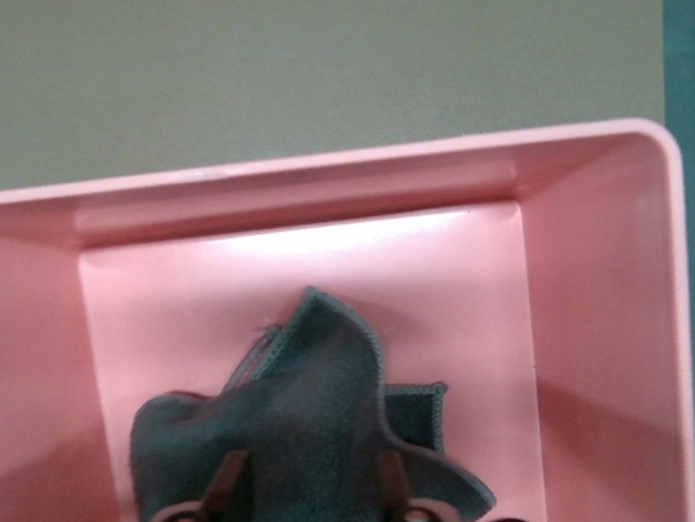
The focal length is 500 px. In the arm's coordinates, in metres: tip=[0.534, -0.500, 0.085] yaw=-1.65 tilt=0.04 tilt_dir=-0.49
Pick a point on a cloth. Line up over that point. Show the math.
Cloth: at (305, 407)
Spot straight below the gripper: (317, 435)
Error right in the picture ≈ -0.006 m
Error up in the picture ≈ 0.008 m
Picture right, in the arm's axes = (cos(yaw), sin(yaw)) = (cos(-1.65), sin(-1.65)) = (-0.079, -0.997)
Picture up, in the arm's axes = (-sin(yaw), cos(yaw)) = (0.997, -0.079)
Move = error right × picture right + error up × picture up = -0.006 × (-0.079, -0.997) + 0.008 × (0.997, -0.079) = (0.008, 0.005) m
Goal = tip + move = (0.534, -0.500) + (0.008, 0.005) = (0.542, -0.495) m
Length of the move = √(0.008² + 0.005²) = 0.009 m
Lined up already (within 0.02 m)? 0.009 < 0.02, so yes
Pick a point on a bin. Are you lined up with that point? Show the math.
Bin: at (511, 262)
Spot straight below the gripper: (317, 435)
Error right in the picture ≈ 0.095 m
Error up in the picture ≈ 0.068 m
Picture right, in the arm's axes = (cos(yaw), sin(yaw)) = (cos(-1.65), sin(-1.65)) = (-0.079, -0.997)
Picture up, in the arm's axes = (-sin(yaw), cos(yaw)) = (0.997, -0.079)
Move = error right × picture right + error up × picture up = 0.095 × (-0.079, -0.997) + 0.068 × (0.997, -0.079) = (0.060, -0.100) m
Goal = tip + move = (0.534, -0.500) + (0.060, -0.100) = (0.594, -0.600) m
Length of the move = √(0.060² + (-0.100)²) = 0.117 m
Lined up (within 0.02 m)? 0.117 ≥ 0.02, so no
